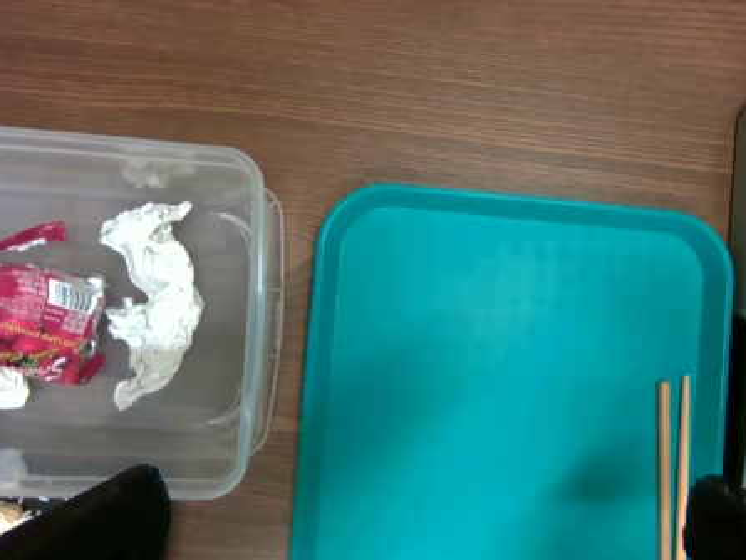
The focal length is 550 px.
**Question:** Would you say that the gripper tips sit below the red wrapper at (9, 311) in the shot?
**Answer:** yes

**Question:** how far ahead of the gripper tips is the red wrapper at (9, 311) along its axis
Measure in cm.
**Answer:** 24.0

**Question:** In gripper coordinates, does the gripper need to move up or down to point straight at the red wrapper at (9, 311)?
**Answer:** down

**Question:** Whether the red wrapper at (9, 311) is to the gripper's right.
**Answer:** no

